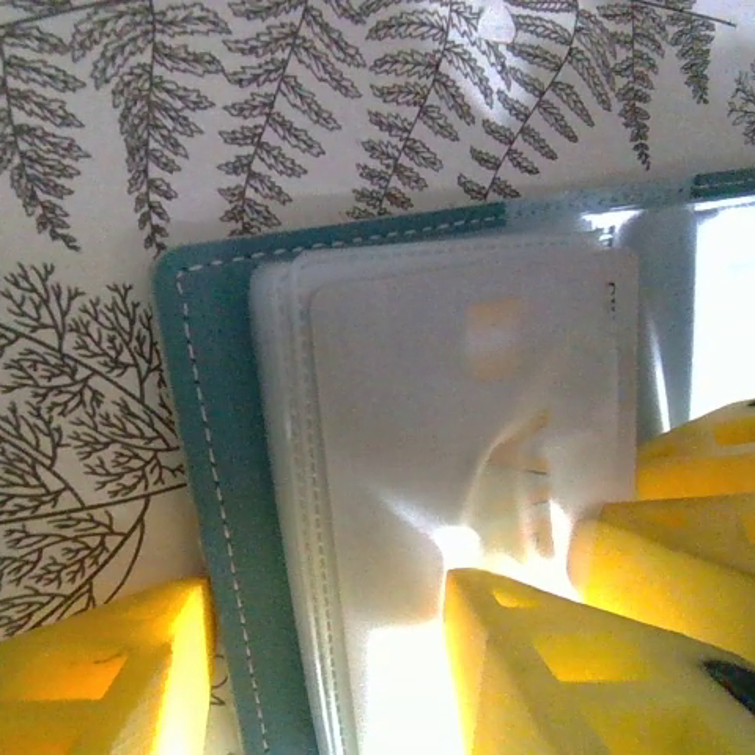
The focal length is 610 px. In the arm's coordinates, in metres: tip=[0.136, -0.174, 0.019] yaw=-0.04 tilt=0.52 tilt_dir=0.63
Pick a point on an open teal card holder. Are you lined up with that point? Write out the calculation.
Open teal card holder: pixel (211, 472)
Where the gripper would land: (330, 602)
Error right in the picture ≈ -0.017 m
Error up in the picture ≈ 0.021 m
Picture right, in the arm's axes = (cos(yaw), sin(yaw)) = (cos(-0.04), sin(-0.04)) = (0.999, -0.040)
Picture up, in the arm's axes = (-sin(yaw), cos(yaw)) = (0.040, 0.999)
Move = error right * picture right + error up * picture up = -0.017 * (0.999, -0.040) + 0.021 * (0.040, 0.999) = (-0.016, 0.022) m
Goal = tip + move = (0.136, -0.174) + (-0.016, 0.022) = (0.120, -0.152) m
Distance to move = sqrt((-0.016)^2 + 0.022^2) = 0.027 m
Lined up (within 0.02 m)? 0.027 >= 0.02, so no
